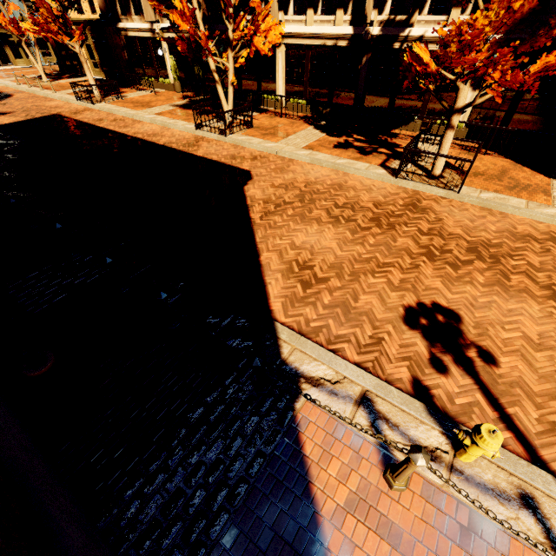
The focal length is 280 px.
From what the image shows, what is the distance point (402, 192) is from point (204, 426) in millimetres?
8855

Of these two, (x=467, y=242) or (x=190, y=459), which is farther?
(x=467, y=242)

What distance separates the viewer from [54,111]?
1694cm

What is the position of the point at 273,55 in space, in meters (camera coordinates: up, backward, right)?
(12.82, -15.99, -0.27)

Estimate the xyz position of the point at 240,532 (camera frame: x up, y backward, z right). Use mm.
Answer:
(-2780, -3031, -412)

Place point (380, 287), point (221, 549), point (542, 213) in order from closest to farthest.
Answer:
1. point (221, 549)
2. point (380, 287)
3. point (542, 213)

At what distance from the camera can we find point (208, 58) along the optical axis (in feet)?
39.1

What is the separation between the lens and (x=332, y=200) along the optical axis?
8766 millimetres

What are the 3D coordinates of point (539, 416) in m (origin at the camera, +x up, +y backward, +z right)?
(-2.01, -4.02, 3.79)

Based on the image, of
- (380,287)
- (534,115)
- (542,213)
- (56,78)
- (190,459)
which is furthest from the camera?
(56,78)

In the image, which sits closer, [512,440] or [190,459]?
[190,459]

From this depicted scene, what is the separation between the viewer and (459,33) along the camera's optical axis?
22.3 feet

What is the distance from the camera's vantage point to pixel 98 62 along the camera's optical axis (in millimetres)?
24188

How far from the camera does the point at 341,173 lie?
33.7 feet

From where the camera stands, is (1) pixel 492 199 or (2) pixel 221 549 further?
(1) pixel 492 199

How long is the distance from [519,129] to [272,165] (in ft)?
30.3

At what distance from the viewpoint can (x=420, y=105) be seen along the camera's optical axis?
13406mm

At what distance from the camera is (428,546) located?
2.96 m

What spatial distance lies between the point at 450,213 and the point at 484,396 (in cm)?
576

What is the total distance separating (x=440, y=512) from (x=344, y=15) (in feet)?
59.5

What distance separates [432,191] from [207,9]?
17367mm

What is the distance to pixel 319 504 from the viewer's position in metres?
3.21

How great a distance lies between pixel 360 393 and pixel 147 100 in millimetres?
22358
